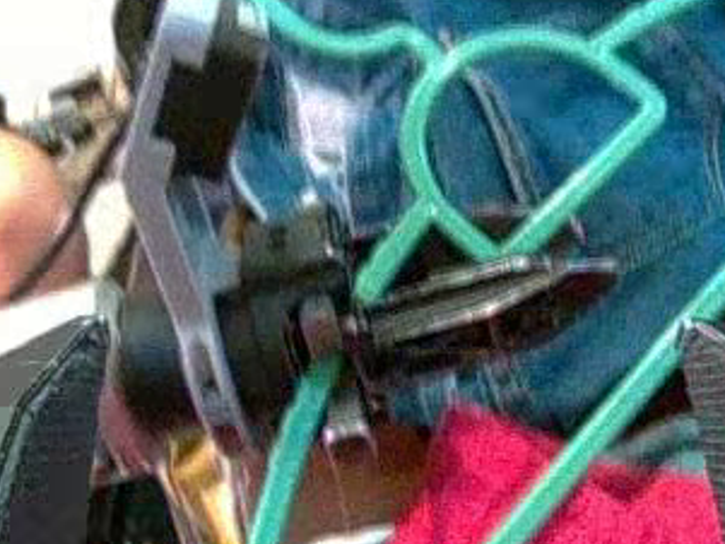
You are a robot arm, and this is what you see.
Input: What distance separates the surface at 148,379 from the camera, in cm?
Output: 26.1 centimeters
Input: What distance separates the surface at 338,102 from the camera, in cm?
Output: 42.0 centimeters
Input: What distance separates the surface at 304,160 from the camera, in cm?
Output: 42.7 centimeters
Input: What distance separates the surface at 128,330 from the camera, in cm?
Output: 26.2 centimeters
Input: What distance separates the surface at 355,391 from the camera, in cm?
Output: 27.0 centimeters
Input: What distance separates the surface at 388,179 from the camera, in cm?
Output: 39.8 centimeters
